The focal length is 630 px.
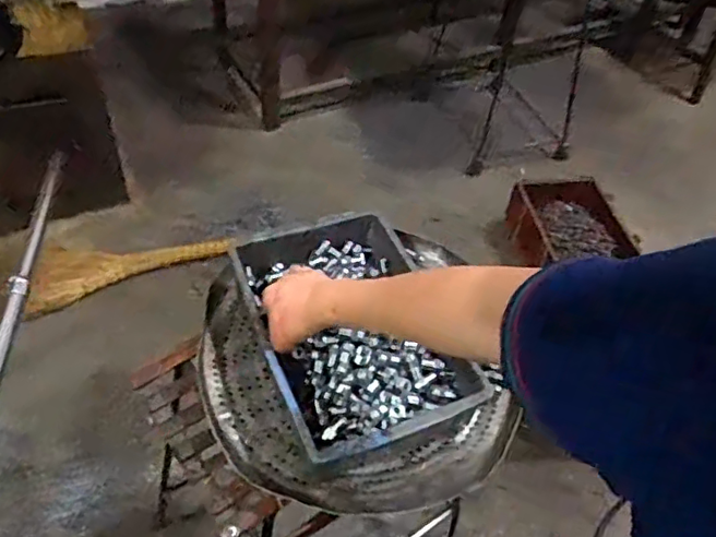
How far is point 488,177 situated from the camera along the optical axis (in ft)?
7.088

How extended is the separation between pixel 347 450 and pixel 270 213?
1.346 m

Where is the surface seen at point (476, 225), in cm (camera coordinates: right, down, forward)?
(35.0, -12.8, 188.7)

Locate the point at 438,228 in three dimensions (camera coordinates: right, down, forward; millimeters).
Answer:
(237, -118, 1883)

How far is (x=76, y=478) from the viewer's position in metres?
1.285

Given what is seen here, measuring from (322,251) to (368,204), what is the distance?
1038 millimetres

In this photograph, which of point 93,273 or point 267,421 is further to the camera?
point 93,273

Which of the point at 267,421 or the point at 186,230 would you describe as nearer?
the point at 267,421

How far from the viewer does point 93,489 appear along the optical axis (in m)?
1.282

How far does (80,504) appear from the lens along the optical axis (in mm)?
1267

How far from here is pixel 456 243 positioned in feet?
6.185

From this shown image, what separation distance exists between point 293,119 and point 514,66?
0.855 m

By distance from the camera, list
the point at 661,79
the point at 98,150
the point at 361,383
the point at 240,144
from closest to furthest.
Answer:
1. the point at 361,383
2. the point at 98,150
3. the point at 240,144
4. the point at 661,79

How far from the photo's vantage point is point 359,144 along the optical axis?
2.154 m

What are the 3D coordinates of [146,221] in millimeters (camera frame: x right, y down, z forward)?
(-635, -142, 1864)

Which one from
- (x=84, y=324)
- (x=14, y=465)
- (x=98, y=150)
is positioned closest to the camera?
(x=14, y=465)

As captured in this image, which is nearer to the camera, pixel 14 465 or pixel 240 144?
pixel 14 465

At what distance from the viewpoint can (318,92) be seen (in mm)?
2242

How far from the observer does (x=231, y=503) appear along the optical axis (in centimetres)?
64.8

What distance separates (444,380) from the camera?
2.318 ft

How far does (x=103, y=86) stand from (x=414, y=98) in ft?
3.511

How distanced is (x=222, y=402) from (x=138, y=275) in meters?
1.073

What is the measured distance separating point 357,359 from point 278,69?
5.816 ft
